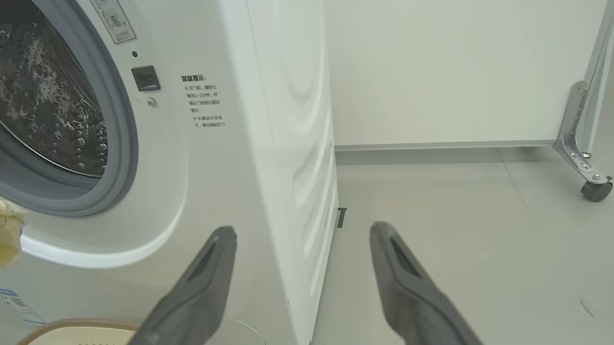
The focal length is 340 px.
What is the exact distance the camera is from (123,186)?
400mm

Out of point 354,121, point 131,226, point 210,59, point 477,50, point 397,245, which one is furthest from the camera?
point 354,121

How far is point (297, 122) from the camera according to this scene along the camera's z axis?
45.2cm

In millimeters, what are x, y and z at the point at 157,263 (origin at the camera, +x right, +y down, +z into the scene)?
(-194, 120, 437)

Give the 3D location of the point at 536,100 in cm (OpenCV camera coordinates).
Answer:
(59.1, -18.5, 88.3)

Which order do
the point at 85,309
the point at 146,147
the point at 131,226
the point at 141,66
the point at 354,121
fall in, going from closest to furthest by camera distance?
the point at 141,66
the point at 146,147
the point at 131,226
the point at 85,309
the point at 354,121

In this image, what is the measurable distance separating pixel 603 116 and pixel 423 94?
0.735m

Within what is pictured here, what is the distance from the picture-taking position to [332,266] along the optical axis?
0.718 metres

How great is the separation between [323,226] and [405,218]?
0.275 metres

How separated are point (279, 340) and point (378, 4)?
2.460 ft

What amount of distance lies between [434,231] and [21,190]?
76.7 cm

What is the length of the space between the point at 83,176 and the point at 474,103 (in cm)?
89.2

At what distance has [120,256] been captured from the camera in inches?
18.36

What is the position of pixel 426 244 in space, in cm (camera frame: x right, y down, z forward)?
(26.5, 16.1, 74.6)

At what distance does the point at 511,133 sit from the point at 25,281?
3.736 feet

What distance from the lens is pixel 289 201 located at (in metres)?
0.422

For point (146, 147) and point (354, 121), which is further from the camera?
point (354, 121)

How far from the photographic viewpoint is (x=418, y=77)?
893 mm

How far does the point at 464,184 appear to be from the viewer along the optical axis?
92.3 cm

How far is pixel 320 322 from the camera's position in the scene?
0.607 meters

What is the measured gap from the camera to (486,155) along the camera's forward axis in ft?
3.391

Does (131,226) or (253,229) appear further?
(131,226)
